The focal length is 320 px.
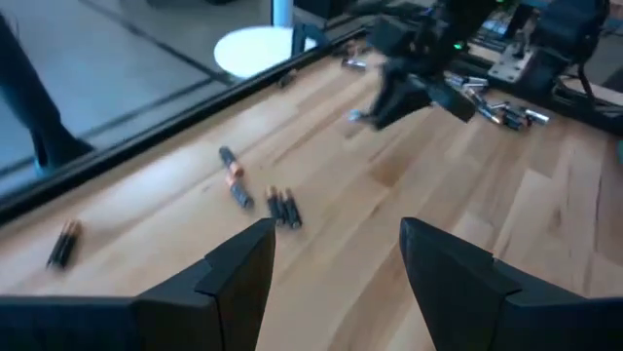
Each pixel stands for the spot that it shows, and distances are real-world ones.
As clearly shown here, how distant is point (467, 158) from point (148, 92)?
211.5 cm

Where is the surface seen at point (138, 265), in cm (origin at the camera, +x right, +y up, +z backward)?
(-16.7, -8.4, -29.9)

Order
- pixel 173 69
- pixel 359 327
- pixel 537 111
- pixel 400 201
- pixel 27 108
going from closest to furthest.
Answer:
pixel 359 327 → pixel 400 201 → pixel 537 111 → pixel 27 108 → pixel 173 69

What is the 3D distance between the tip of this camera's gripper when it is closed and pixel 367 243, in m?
0.239

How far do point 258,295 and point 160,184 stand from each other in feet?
1.086

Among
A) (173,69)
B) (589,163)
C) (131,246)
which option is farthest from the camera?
(173,69)

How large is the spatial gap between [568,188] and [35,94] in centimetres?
167.8

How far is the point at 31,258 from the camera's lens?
0.294 meters

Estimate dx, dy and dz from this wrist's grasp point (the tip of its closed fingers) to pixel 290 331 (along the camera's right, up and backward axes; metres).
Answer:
(-0.030, -0.112, -0.160)

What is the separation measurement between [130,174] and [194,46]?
98.90 inches

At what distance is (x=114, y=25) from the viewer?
2.657 meters

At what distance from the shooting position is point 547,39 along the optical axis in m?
0.532

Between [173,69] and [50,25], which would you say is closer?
[173,69]

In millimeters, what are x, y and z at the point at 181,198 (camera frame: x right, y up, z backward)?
(-151, -23, -360)

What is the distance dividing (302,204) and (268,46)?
87.7 cm

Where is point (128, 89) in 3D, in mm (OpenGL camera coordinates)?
(-1207, 580, -2045)

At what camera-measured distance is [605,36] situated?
489 millimetres

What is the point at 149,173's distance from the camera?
1.252 feet

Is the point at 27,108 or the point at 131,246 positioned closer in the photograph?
the point at 131,246

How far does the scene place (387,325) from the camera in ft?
0.918

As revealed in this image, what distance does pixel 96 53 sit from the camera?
2.329 metres

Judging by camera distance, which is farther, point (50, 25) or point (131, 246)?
point (50, 25)

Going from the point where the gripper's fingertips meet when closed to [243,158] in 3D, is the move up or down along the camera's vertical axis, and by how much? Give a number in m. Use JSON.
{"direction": "up", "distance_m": 0.045}

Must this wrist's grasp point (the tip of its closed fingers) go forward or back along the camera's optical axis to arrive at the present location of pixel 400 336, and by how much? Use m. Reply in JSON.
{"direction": "forward", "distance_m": 0.164}

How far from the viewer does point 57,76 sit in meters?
2.075

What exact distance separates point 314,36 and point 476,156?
38.7 centimetres

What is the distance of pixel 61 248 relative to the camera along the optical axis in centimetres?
29.3
